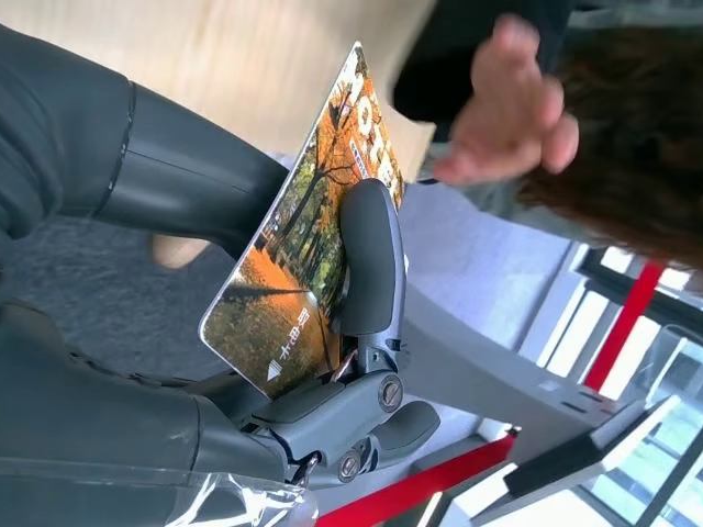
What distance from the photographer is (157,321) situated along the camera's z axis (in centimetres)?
131.9

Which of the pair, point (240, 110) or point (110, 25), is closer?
point (110, 25)

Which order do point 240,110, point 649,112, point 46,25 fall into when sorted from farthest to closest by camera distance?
point 649,112 > point 240,110 > point 46,25

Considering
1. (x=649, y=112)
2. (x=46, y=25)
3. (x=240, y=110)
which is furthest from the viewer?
(x=649, y=112)

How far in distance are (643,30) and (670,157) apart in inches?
5.22

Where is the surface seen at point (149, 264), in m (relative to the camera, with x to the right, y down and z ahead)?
(-0.522, 0.002, 1.227)

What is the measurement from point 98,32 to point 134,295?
1.053 metres

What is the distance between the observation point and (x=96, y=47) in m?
0.302

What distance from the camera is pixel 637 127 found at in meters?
0.509

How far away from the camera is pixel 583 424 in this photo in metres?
0.895

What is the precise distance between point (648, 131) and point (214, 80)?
1.456 feet

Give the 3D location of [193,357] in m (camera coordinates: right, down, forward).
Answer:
(-0.487, 0.291, 1.459)

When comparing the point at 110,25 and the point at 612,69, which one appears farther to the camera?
the point at 612,69

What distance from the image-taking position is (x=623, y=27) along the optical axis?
48.9cm

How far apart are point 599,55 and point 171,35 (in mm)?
443

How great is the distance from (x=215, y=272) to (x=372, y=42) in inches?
40.95

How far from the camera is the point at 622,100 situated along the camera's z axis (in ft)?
1.686

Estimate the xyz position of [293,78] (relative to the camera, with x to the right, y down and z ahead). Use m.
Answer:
(-0.049, -0.157, 0.403)

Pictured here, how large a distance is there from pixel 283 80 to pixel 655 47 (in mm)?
378

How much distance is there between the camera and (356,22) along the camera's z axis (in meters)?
0.420

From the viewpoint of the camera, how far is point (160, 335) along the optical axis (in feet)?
4.424

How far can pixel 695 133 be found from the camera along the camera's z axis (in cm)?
46.8
